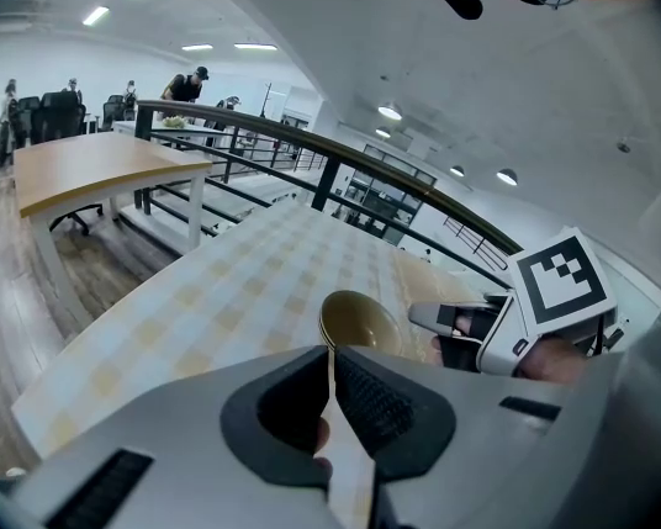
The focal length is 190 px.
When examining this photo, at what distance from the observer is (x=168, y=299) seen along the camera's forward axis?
21.3 centimetres

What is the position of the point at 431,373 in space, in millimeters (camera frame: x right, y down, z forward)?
(43, 48, 70)

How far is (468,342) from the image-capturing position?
0.15m

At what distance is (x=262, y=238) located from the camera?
0.42 meters

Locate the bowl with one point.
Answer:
(357, 322)

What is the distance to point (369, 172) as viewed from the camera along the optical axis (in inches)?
29.35

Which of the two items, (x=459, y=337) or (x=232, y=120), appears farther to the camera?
(x=232, y=120)

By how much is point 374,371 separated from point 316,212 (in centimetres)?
66.0

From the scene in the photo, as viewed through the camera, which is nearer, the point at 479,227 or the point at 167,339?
the point at 167,339

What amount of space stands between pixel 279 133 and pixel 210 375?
928 mm

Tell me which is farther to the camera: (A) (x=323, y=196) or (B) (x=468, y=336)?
(A) (x=323, y=196)

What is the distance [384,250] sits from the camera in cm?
64.4

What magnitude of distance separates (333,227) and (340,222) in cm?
8.1

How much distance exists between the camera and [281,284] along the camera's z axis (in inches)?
13.06

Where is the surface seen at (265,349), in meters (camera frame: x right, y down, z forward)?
(-0.084, 0.112, 0.227)

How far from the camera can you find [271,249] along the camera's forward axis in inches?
15.80

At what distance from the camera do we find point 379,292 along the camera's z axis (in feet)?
1.40

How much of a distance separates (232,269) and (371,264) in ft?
1.20
